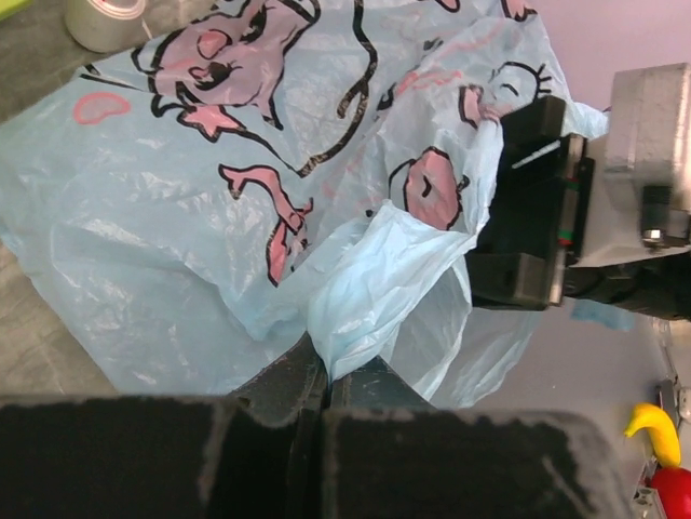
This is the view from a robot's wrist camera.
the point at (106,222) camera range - 8.5 in.
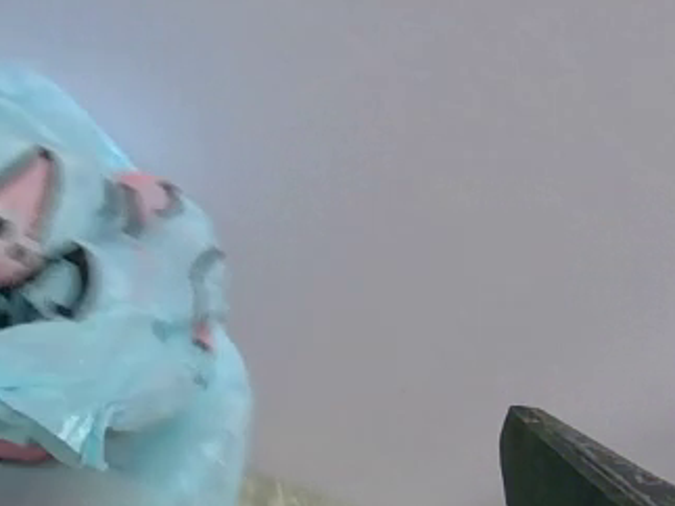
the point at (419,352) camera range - 16.6 in.
